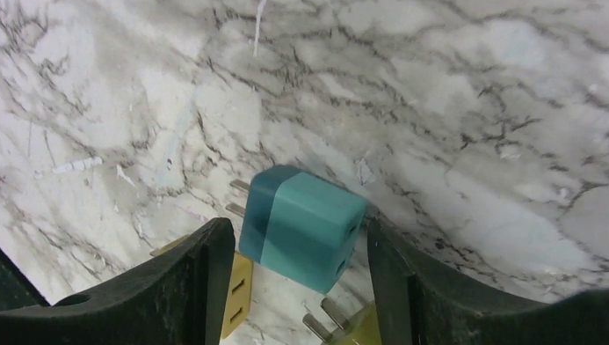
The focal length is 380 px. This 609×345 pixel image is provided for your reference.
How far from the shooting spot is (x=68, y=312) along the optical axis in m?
0.059

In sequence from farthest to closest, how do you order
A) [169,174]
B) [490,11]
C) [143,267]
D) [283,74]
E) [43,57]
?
[43,57]
[169,174]
[283,74]
[490,11]
[143,267]

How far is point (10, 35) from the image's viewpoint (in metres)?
0.260

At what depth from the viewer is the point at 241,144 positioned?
0.190 meters

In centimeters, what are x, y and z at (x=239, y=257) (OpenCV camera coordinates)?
(-3.3, 4.4, 19.7)

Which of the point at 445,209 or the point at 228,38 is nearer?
the point at 445,209

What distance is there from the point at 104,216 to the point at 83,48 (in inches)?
4.25

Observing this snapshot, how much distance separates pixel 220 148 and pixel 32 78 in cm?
16.4

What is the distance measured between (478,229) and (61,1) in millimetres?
258

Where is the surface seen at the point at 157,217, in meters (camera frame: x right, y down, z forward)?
(-0.089, 0.028, 0.233)

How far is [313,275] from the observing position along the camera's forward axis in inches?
6.10

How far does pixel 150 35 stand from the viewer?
0.661ft

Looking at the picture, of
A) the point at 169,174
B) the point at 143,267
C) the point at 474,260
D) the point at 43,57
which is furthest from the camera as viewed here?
the point at 43,57

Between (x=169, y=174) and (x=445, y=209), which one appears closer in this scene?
(x=445, y=209)

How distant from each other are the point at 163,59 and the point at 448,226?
0.532 ft

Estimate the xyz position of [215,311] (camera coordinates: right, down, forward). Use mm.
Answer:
(-28, 44, 121)

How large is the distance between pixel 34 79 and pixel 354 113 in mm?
230

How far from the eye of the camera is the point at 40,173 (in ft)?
0.933

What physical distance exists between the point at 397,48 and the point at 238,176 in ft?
0.324

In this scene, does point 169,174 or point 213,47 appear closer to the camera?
point 213,47

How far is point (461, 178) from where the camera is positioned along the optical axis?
144 mm

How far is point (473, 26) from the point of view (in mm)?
131

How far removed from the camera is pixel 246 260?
19.9 cm
